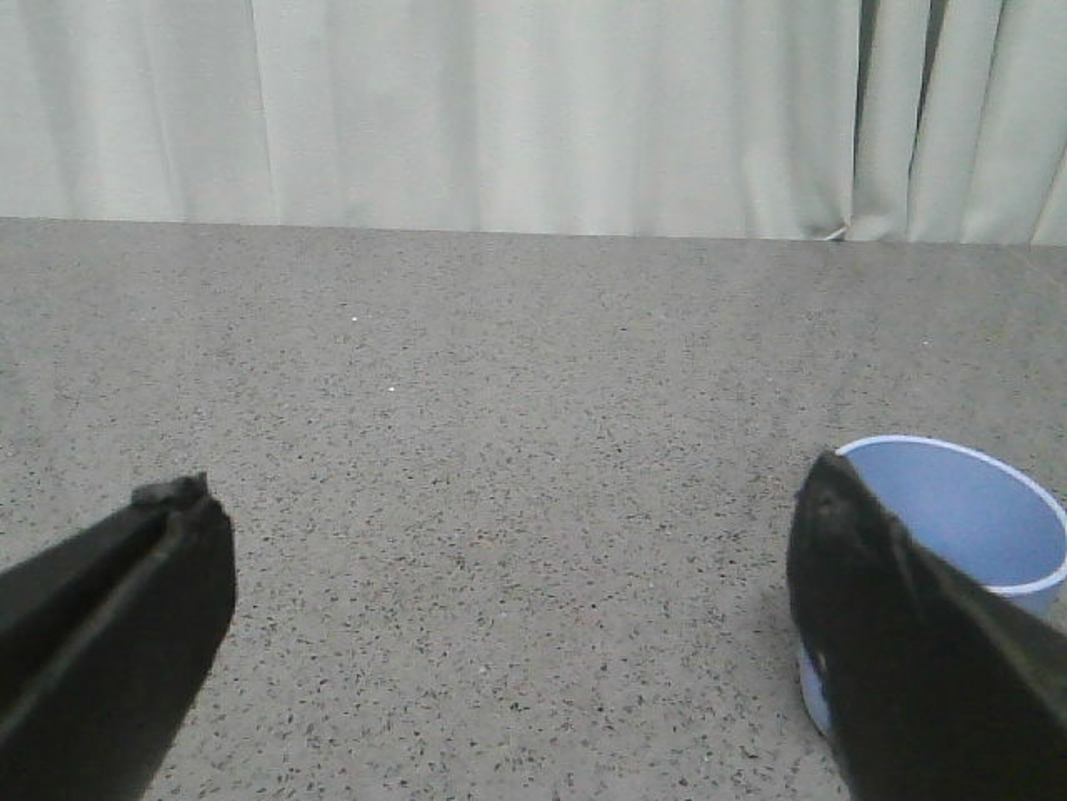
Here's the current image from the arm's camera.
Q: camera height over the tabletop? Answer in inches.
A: 11.1 inches.
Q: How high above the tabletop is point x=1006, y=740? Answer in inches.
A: 8.7 inches.
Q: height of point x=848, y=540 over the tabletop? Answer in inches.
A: 8.7 inches.
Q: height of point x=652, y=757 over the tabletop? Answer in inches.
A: 0.0 inches.
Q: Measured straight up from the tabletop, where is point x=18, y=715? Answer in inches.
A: 8.8 inches.
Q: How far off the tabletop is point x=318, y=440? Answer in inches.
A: 0.0 inches.
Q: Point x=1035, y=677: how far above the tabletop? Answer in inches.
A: 9.0 inches.
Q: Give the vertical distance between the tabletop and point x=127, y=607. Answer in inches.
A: 8.7 inches.
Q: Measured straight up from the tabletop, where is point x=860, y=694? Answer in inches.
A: 8.2 inches.
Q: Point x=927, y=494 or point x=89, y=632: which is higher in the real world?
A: Point x=89, y=632.
